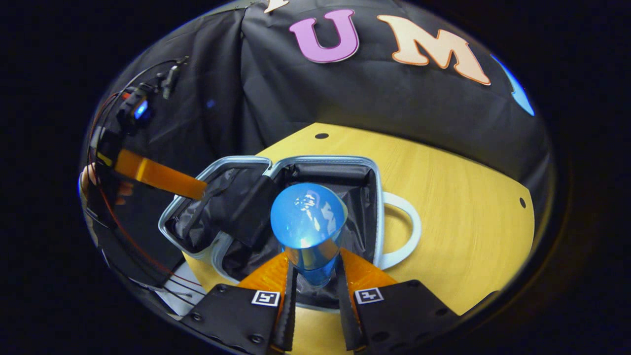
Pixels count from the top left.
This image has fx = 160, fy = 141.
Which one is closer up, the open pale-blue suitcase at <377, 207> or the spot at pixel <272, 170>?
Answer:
the open pale-blue suitcase at <377, 207>
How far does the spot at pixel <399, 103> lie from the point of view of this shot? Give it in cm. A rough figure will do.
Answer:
43 centimeters
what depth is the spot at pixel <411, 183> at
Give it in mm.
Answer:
349 millimeters
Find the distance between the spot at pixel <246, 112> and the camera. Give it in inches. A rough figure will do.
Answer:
29 inches
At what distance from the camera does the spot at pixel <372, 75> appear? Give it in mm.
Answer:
399 millimeters
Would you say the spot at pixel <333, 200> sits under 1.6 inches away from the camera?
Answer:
nope
